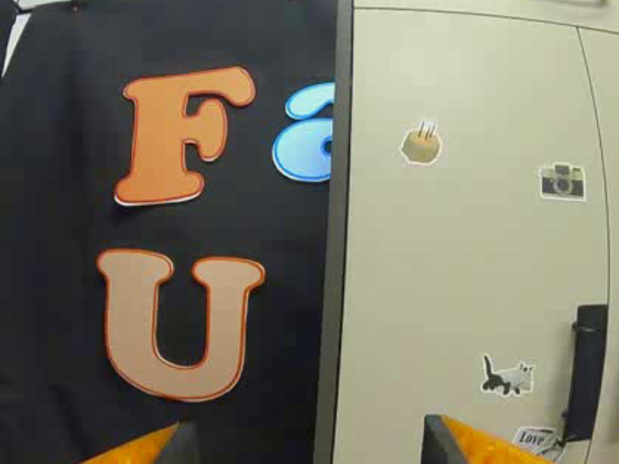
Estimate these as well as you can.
* **farther from viewpoint the surface at (442,278) vs the surface at (489,458):** the surface at (442,278)
* **farther from viewpoint the surface at (21,179) vs the surface at (418,287):** the surface at (21,179)
* **farther from viewpoint the surface at (573,18) vs the surface at (83,401):** the surface at (83,401)
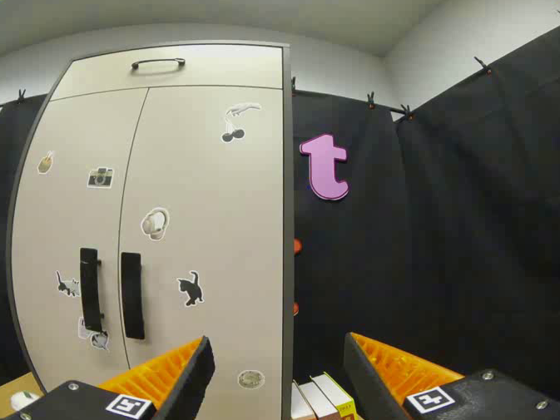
* **farther from viewpoint the surface at (76,119) vs the surface at (298,198):** the surface at (298,198)
* **farther from viewpoint the surface at (327,107) vs the shoe cabinet at (156,244):** the surface at (327,107)
* **farther from viewpoint the surface at (389,91) vs the surface at (234,214):** the surface at (389,91)
